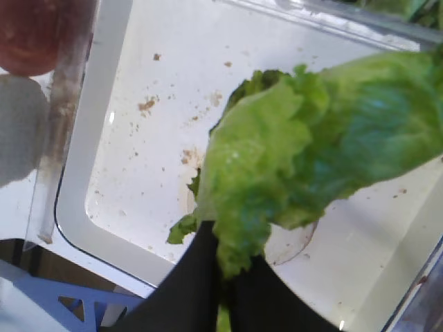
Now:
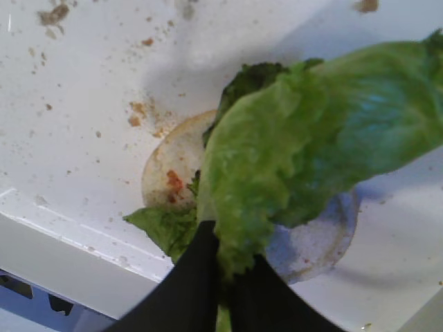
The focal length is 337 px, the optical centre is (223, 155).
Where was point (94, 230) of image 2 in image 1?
[154, 233]
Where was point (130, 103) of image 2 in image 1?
[183, 150]
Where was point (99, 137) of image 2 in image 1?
[163, 171]
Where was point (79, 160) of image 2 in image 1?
[150, 185]
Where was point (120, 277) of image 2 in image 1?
[168, 267]
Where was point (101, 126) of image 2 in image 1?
[165, 163]
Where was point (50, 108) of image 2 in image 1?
[137, 154]
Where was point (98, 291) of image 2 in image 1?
[154, 274]
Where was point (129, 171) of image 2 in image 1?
[179, 192]
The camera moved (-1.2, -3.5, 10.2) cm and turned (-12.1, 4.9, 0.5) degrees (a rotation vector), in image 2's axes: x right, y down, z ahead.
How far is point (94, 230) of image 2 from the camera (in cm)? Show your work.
Same point in image 1: (154, 233)
Lens distortion: small
With the camera's turn undone = (154, 233) rotated by (12.1, -4.9, -0.5) degrees = (126, 162)
Shift in y = 162 − 230 = -68 px
Pixels from centre = 162 − 155 = 7 px
Depth = (focal length × move down − pixels from centre × move ahead) ÷ shift = (337 × (-3.5) − 7 × 10.2) ÷ (-68) = (-1179.5 − 71.4) ÷ (-68) = -1250.9 ÷ (-68) = 18.4 cm
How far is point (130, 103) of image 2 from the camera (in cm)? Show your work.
Same point in image 1: (183, 150)
Lens distortion: small
With the camera's turn undone = (183, 150) rotated by (12.1, -4.9, -0.5) degrees = (151, 77)
Shift in y = 77 − 103 = -26 px
Pixels from centre = 77 − 155 = -78 px
Depth = (focal length × move down − pixels from centre × move ahead) ÷ shift = (337 × (-3.5) − (-78) × 10.2) ÷ (-26) = (-1179.5 − (-795.6)) ÷ (-26) = -383.9 ÷ (-26) = 14.8 cm
